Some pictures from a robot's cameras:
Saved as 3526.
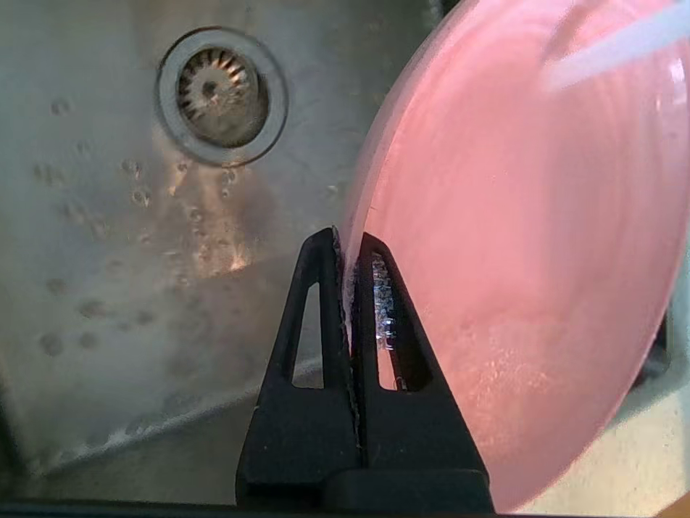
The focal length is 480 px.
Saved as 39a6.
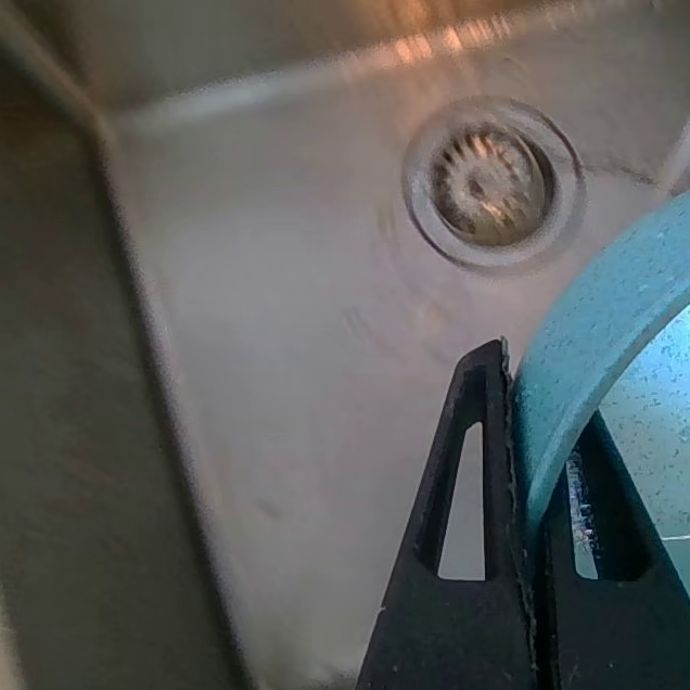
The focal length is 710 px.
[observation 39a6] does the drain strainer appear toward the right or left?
Right
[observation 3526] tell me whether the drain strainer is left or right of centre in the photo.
Left
